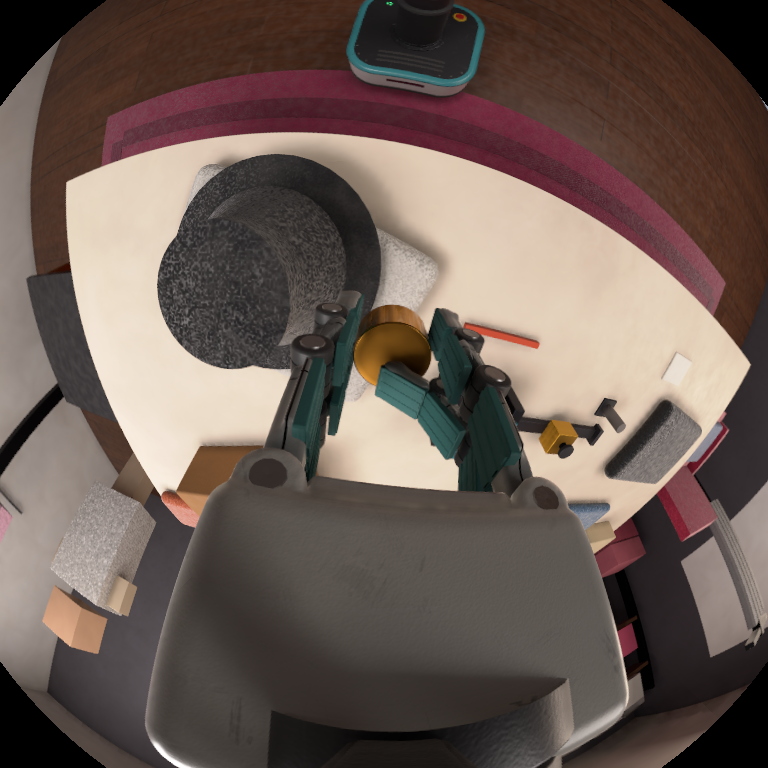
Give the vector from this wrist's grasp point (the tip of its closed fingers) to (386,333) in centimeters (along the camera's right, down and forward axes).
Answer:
(-0.3, -1.0, -0.5)

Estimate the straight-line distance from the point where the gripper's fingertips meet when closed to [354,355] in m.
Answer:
0.020

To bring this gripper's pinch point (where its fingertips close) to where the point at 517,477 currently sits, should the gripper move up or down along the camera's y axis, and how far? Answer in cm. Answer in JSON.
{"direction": "down", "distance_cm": 4.1}

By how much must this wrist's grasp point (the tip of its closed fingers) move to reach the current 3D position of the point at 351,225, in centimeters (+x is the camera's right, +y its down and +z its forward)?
(-4.9, -20.3, 20.3)

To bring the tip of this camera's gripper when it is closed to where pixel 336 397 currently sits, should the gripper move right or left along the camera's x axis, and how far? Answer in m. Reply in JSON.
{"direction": "left", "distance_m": 0.024}

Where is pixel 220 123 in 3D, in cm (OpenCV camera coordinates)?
(-71.3, -113.7, 72.2)

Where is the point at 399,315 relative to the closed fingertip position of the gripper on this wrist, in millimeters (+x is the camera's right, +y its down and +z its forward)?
(4, -21, 0)

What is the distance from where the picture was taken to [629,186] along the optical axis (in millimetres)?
805

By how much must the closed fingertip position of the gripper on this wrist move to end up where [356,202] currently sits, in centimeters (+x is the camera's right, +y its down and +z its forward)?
(-4.2, -23.2, 18.6)

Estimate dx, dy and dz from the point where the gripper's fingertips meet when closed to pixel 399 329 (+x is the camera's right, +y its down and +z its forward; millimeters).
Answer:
(3, -12, -7)

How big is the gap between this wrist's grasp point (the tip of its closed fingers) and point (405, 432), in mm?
545

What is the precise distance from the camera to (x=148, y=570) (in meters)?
1.815

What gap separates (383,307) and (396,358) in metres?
0.032

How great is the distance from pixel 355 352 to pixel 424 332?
38 mm

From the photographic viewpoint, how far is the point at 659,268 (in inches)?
15.72

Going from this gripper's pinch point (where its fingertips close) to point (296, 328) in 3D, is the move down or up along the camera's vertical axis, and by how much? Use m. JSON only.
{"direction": "up", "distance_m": 0.060}

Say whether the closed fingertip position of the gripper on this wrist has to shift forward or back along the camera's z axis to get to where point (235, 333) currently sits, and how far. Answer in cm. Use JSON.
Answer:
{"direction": "forward", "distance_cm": 14.2}

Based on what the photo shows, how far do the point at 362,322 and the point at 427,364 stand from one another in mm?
44

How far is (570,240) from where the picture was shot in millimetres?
403

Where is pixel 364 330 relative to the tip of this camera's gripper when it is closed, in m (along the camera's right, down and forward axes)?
(-0.014, -0.012, -0.002)
